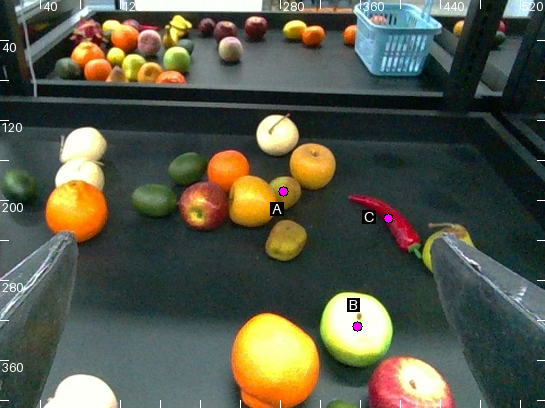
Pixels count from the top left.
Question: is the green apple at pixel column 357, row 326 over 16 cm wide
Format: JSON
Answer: {"estimate": false}

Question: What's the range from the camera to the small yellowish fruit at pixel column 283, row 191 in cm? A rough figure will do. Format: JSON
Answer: {"estimate_cm": 78}

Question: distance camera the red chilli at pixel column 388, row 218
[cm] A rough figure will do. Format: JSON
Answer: {"estimate_cm": 74}

